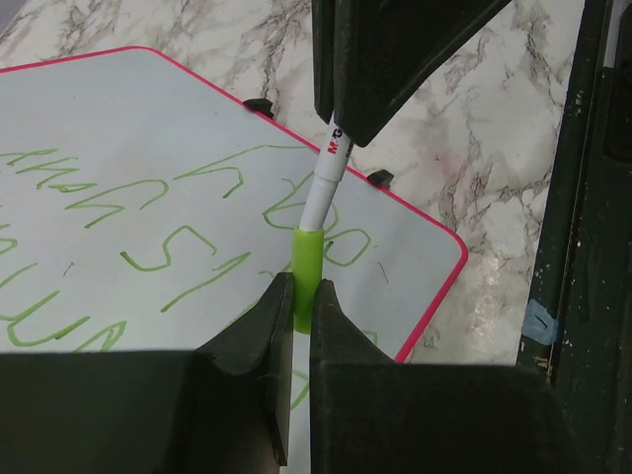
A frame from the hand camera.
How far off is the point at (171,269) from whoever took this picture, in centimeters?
About 23.9 centimeters

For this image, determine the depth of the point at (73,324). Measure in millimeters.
About 201 millimeters

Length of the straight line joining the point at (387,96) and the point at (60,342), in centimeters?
About 19.5 centimeters

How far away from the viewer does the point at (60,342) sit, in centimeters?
About 19.4 centimeters

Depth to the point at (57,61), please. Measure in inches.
About 14.6 inches

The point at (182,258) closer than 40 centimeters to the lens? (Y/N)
Y

